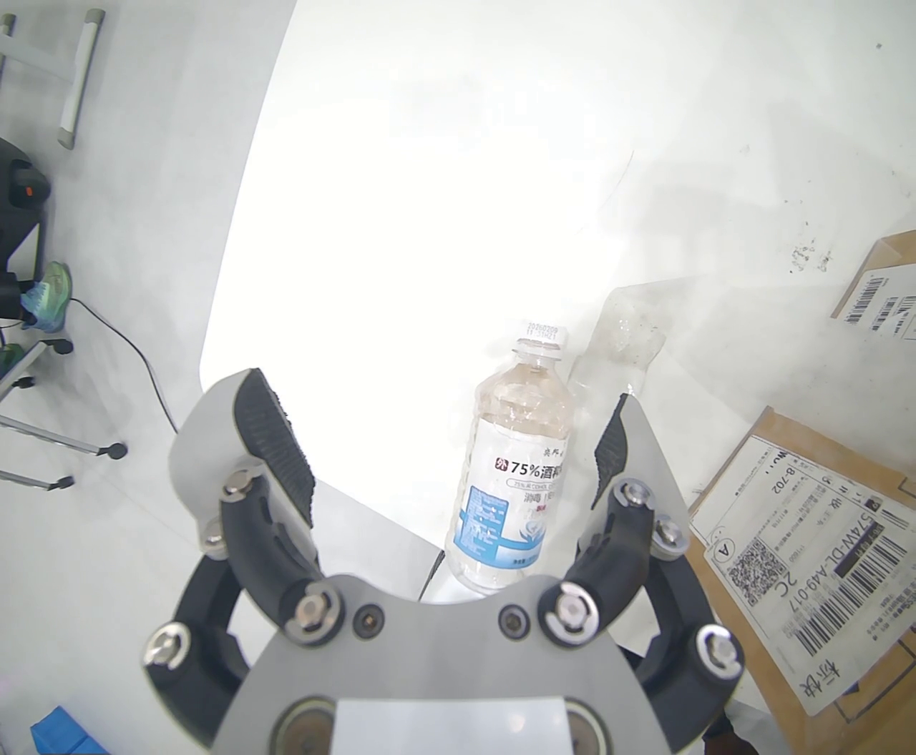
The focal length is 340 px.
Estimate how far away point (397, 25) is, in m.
0.227
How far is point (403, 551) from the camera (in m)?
1.008
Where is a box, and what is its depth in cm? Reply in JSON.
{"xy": [799, 554], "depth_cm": 14.7}
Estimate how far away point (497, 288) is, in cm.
24.6
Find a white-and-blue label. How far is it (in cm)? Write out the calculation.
Position in the image: (513, 475)
Edge pixels: (467, 488), (547, 507)
Apparent size = sqrt((547 - 467)^2 + (507 - 488)^2) = 82 px
Physical size ≈ 5.0 cm
Distance = focal length * physical size / apparent size = 340 * 5.0 / 82 = 20.7 cm
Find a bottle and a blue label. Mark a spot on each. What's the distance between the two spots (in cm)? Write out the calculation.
Bottle: pixel (523, 417), depth ≈ 20.0 cm
Blue label: pixel (481, 538), depth ≈ 21.4 cm
Offset in the image plane ≈ 8.1 cm
Depth offset = 21.4 - 20.0 = 1.4 cm
Distance = sqrt(offset in the image plane^2 + depth offset^2) = sqrt(8.1^2 + 1.4^2) = 8.2 cm
